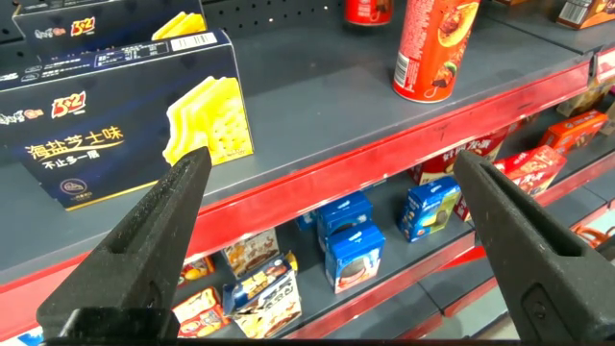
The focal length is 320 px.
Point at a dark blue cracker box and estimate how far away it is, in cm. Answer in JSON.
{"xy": [356, 244], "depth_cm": 52.3}
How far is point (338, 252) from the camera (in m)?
0.516
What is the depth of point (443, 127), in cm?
33.8
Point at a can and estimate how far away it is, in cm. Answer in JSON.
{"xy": [438, 19], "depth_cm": 28.3}
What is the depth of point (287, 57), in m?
0.418
